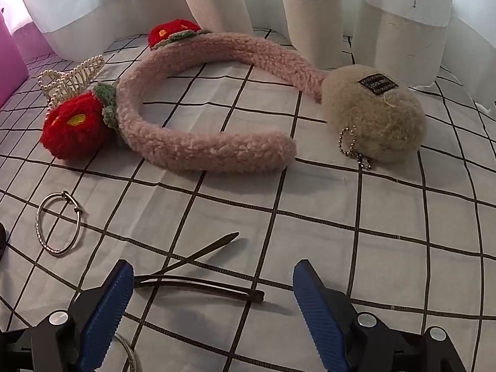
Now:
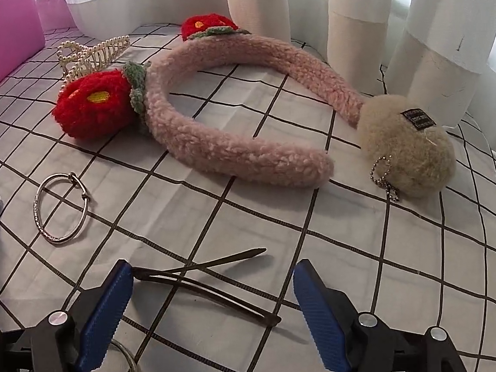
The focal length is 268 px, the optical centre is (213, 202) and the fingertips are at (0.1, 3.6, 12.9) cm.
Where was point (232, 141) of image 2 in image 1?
[193, 139]
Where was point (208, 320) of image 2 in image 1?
[192, 304]
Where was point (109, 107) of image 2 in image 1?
[86, 127]
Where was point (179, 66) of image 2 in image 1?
[147, 76]
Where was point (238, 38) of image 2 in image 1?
[199, 39]
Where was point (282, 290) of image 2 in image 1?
[257, 269]
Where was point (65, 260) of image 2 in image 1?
[66, 268]
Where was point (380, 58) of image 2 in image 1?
[340, 30]
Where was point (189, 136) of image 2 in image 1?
[155, 142]
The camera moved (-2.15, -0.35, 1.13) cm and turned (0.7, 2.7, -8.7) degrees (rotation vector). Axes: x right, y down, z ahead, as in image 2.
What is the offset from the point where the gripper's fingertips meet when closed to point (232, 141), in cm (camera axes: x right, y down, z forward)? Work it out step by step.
Match in image 1: (193, 139)
Lens distortion: small
Without the rotation = (193, 139) rotated by (-0.7, -2.7, 8.7) degrees = (190, 139)
Shift in x = 190 − 232 = -42 px
Pixels from centre = 190 − 213 = -23 px
Depth = (focal length × move right − pixels from centre × move ahead) ÷ shift = (268 × (-2.15) − (-23) × 1.13) ÷ (-42) = (-576.2 − (-25.99)) ÷ (-42) = -550.21 ÷ (-42) = 13.1 cm
Right of the camera = (x − centre x) × depth ÷ focal length = (232 − 213) × 13.1 ÷ 268 = 0.9 cm
Down from the camera = (y − centre y) × depth ÷ focal length = (141 − 202) × 13.1 ÷ 268 = -3.0 cm
Offset = (right, down, depth) − fingertips = (0.9, -3.0, 13.1) − (0.1, 3.6, 12.9) = (0.8, -6.6, 0.2) cm
Would the fingertips close on that exact spot? no
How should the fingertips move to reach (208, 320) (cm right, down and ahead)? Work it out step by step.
Match in image 1: (192, 304)
Lens distortion: small
Without the rotation = (192, 304) rotated by (-0.7, -2.7, 8.7) degrees = (164, 303)
Shift in x = 164 − 208 = -44 px
Pixels from centre = 164 − 213 = -49 px
Depth = (focal length × move right − pixels from centre × move ahead) ÷ shift = (268 × (-2.15) − (-49) × 1.13) ÷ (-44) = (-576.2 − (-55.37)) ÷ (-44) = -520.83 ÷ (-44) = 11.8 cm
Right of the camera ≈ -0.2 cm
Down from the camera ≈ 5.6 cm
Offset = (right, down, depth) − fingertips = (-0.2, 5.6, 11.8) − (0.1, 3.6, 12.9) = (-0.3, 2.0, -1.1) cm
Would the fingertips close on that exact spot? maybe
